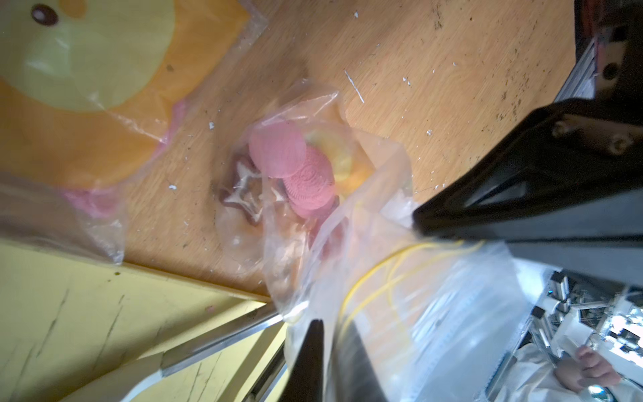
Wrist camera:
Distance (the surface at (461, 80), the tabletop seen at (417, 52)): 0.085 m
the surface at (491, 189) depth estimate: 0.103 m
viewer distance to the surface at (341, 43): 0.183 m
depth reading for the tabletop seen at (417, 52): 0.224 m
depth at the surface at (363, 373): 0.069 m
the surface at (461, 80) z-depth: 0.270 m
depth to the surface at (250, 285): 0.199 m
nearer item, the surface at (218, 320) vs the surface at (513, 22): The surface at (218, 320)
